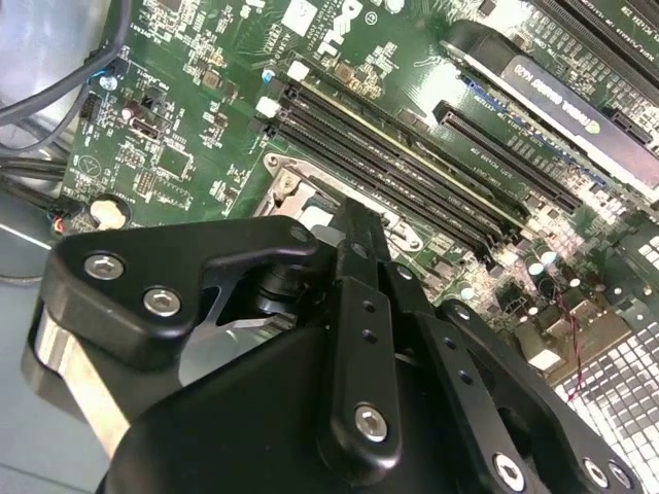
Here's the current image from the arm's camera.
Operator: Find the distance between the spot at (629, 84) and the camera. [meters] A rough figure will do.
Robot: 0.19m
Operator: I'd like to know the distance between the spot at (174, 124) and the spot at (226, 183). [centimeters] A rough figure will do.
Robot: 4cm
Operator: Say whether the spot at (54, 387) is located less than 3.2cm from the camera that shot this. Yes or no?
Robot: No
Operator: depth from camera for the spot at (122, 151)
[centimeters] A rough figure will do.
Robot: 22cm
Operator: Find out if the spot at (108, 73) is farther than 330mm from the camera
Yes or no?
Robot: No
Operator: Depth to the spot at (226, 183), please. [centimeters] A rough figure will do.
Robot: 23cm
